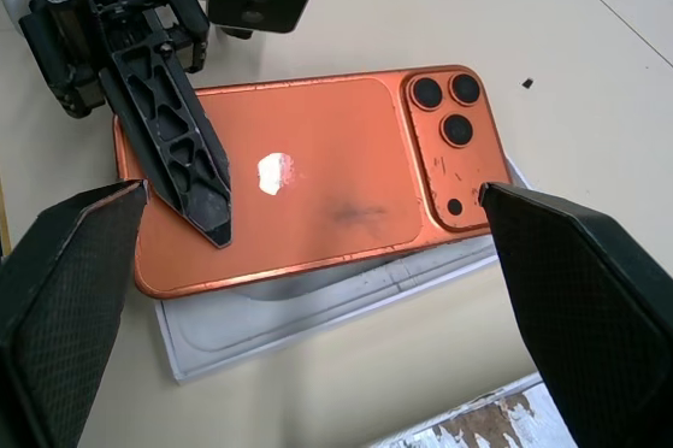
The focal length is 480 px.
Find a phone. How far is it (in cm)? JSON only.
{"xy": [354, 168], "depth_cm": 18.6}
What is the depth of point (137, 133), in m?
0.155
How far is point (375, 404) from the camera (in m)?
0.190
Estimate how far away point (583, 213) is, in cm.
7.3
